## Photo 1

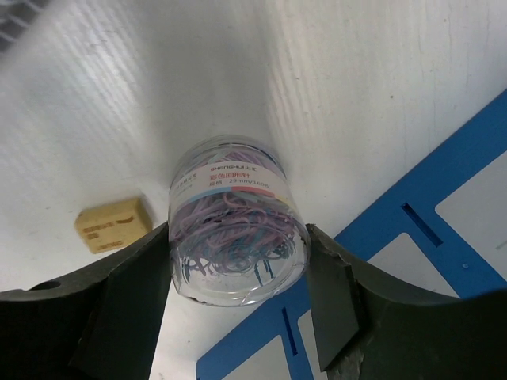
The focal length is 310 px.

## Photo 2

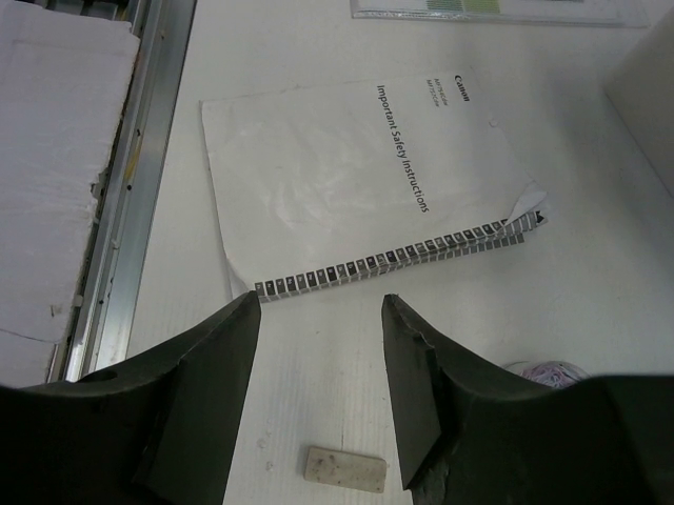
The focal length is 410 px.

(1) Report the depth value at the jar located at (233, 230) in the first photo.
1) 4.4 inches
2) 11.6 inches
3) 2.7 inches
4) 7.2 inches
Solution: 1)
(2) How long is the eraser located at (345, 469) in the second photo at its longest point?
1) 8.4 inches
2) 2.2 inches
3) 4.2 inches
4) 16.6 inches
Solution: 2)
